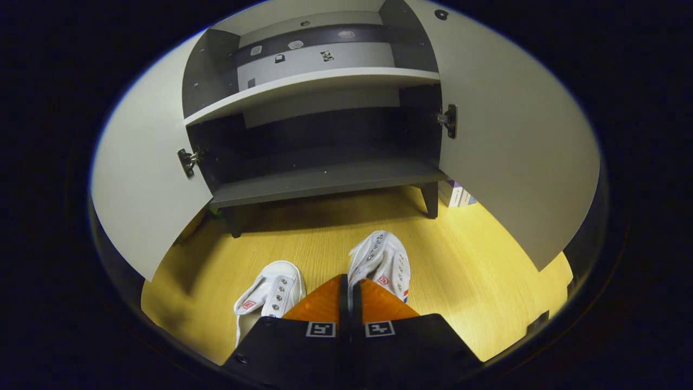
Input: Looking at this photo, is the small box @ [457, 195] or the spot at pixel [318, 95] farther from where the picture was taken?
Output: the spot at pixel [318, 95]
Input: Is distance camera to the dark bottom shelf @ [325, 181] smaller than 50 centimeters? Answer yes or no.
Output: yes
Input: closest to cam between the spot at pixel [392, 170] and the spot at pixel [287, 284]?
Output: the spot at pixel [287, 284]
Input: What distance separates the spot at pixel [210, 150] from the camera? Round it.
Output: ~29 centimeters
Input: i need the depth for the spot at pixel [268, 301]
Round it.
Output: ~16 centimeters
Input: Give the depth of the spot at pixel [301, 82] relative to the camera. Round it.
Output: ~19 centimeters
